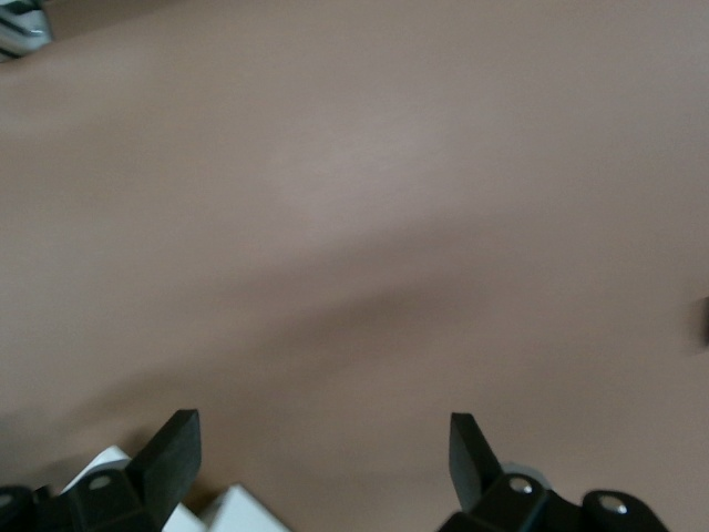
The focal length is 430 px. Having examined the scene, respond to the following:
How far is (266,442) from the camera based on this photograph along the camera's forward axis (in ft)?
1.785

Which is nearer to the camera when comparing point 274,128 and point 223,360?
point 274,128

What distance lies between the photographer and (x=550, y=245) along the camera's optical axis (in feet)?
1.641

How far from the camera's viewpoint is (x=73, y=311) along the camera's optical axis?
522 mm

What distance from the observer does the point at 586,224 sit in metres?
0.496

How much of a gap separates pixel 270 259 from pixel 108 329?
0.730 feet

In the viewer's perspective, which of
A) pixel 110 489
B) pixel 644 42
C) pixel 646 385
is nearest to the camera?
pixel 110 489

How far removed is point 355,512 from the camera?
558 millimetres

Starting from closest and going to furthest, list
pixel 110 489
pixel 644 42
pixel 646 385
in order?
pixel 110 489 < pixel 644 42 < pixel 646 385

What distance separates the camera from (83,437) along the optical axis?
54.7 cm

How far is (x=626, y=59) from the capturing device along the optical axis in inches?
18.40

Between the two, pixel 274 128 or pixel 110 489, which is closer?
pixel 110 489

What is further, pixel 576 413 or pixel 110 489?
pixel 576 413

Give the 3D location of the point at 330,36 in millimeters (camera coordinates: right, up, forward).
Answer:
(-29, 255, 468)

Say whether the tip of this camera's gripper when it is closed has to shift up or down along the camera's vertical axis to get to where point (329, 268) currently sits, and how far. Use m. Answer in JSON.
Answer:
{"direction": "up", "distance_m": 0.058}

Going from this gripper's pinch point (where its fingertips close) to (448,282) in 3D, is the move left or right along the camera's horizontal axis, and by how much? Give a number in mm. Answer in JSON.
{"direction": "right", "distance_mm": 118}

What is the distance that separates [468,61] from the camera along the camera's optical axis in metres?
0.470

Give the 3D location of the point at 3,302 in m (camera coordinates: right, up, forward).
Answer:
(-0.434, -0.042, 0.521)

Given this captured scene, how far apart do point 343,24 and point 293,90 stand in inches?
3.51

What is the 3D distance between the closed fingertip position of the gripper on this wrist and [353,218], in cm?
35.5

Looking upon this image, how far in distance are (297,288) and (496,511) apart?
43.1 centimetres

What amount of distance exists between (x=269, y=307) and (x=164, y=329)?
0.134 m

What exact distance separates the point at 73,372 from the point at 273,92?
42.4cm

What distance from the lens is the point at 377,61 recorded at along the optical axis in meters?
0.472

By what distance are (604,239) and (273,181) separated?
1.286 feet

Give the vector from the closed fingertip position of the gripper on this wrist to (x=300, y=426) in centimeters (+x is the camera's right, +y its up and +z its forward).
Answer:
(-6.1, -14.0, 37.6)

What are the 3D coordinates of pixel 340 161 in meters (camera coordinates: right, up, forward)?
(-0.019, 0.121, 0.490)
